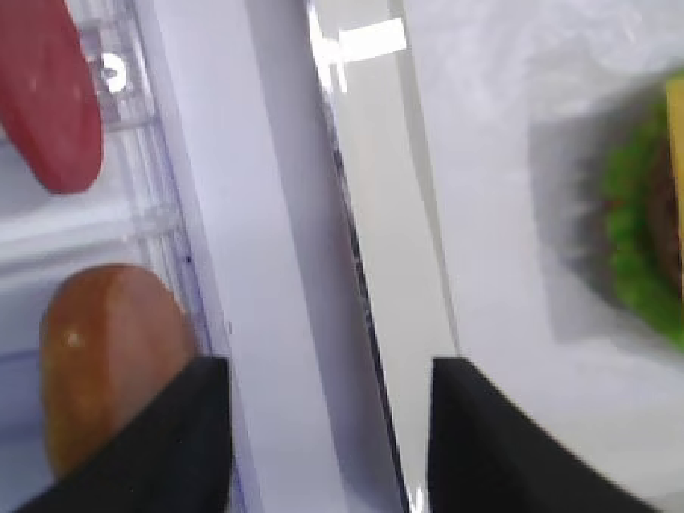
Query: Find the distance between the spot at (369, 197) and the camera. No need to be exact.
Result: 27 centimeters
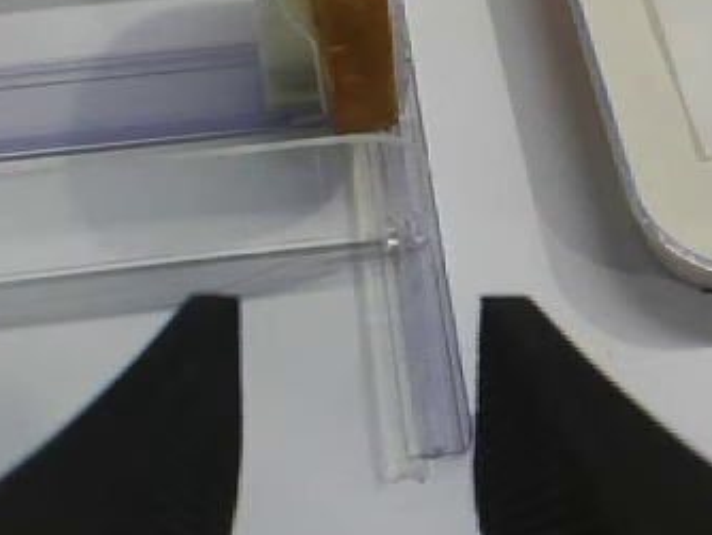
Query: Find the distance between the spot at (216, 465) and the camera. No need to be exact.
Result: 11 centimeters
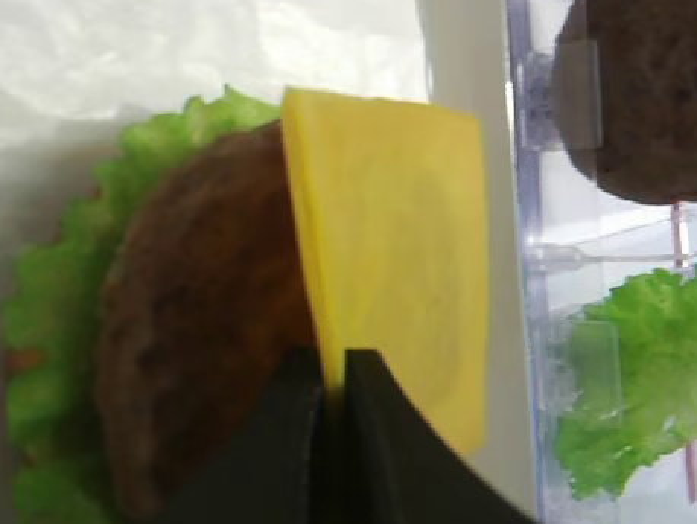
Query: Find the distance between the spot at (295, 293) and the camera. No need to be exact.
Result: 14 centimeters
